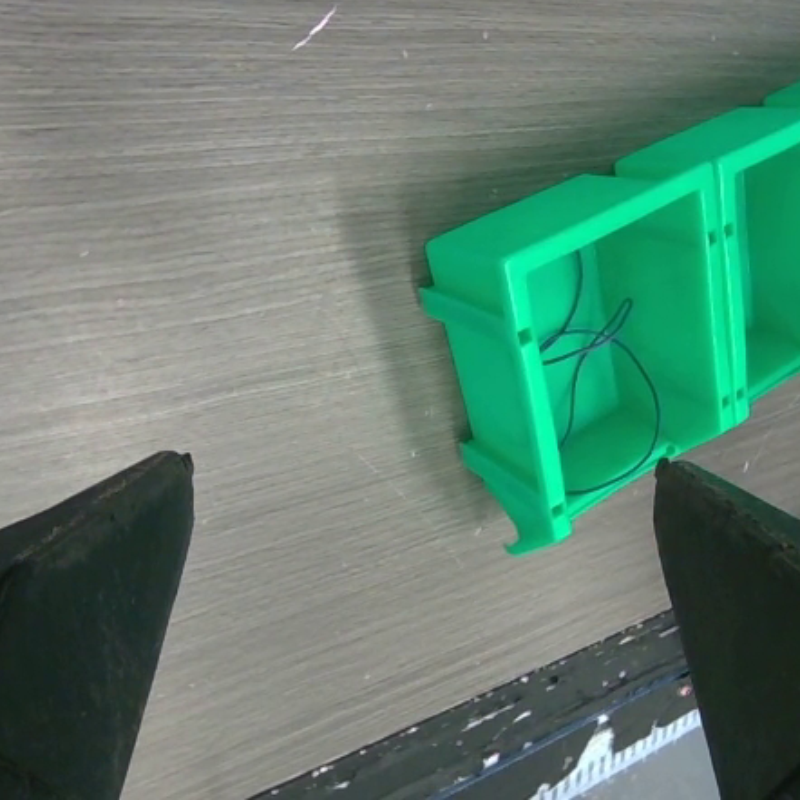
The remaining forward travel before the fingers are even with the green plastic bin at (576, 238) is 6.5 in.
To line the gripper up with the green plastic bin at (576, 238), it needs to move 2.4 in to the right.
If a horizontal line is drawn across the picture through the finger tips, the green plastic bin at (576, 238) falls above it.
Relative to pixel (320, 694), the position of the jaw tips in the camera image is higher.
